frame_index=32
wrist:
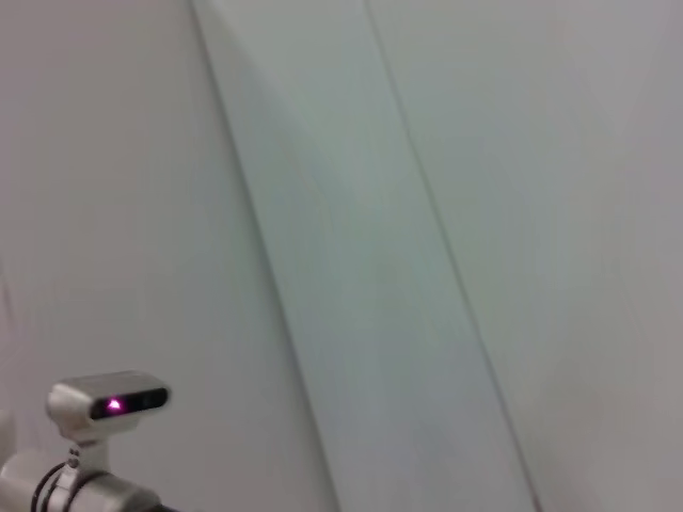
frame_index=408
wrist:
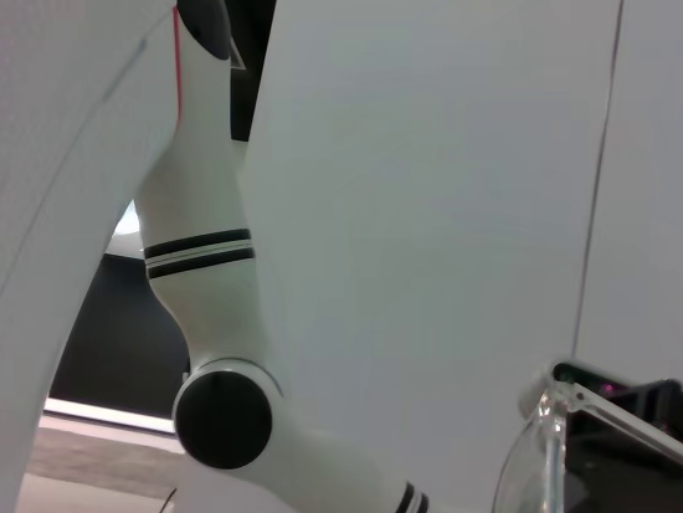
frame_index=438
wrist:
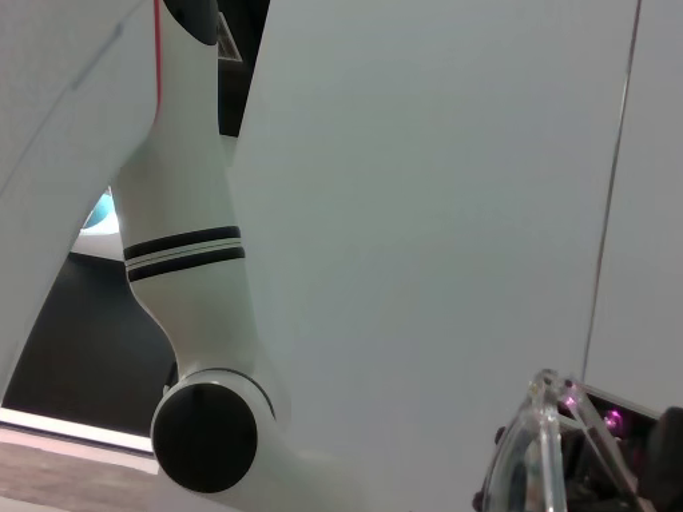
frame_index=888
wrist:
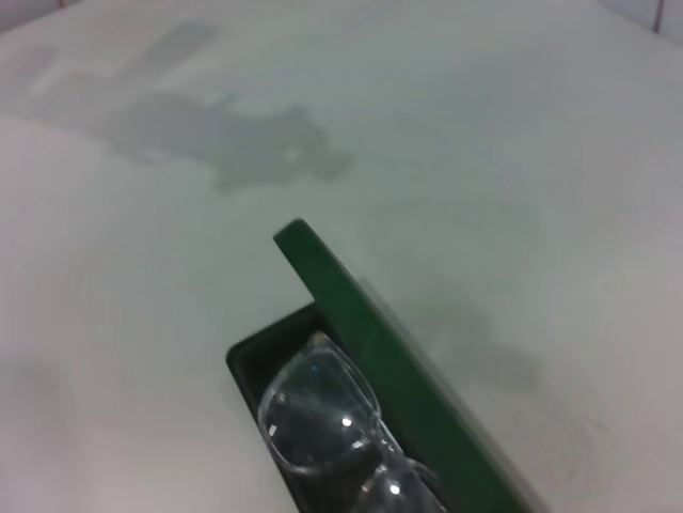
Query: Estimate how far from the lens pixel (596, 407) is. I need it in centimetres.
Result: 27.5
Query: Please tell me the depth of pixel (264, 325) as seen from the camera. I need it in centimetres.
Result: 32.7
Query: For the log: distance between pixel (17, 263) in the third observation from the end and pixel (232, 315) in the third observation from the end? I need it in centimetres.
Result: 21.4
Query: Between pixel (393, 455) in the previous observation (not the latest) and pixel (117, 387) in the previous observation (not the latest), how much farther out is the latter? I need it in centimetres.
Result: 227.2
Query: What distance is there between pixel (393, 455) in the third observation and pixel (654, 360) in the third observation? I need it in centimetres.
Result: 21.5
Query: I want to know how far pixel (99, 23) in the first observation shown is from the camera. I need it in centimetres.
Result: 83.9
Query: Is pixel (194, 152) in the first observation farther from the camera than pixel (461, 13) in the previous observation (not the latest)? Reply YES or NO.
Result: YES
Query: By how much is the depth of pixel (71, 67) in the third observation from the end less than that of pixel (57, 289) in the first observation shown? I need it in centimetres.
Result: 47.3
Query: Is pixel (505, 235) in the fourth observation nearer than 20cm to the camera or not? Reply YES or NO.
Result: NO
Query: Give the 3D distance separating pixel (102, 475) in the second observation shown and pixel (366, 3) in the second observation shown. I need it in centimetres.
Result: 225.6
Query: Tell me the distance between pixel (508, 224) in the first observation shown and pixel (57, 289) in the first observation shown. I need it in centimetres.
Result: 49.7
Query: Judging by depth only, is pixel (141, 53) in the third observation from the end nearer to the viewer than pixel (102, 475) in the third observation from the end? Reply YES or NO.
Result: YES
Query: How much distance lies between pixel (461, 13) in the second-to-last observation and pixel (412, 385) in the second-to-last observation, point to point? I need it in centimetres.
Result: 32.4
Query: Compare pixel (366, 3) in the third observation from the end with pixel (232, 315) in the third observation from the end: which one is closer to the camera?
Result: pixel (232, 315) in the third observation from the end
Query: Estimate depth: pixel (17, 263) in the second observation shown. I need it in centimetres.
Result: 24.1
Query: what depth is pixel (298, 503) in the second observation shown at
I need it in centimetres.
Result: 45.8
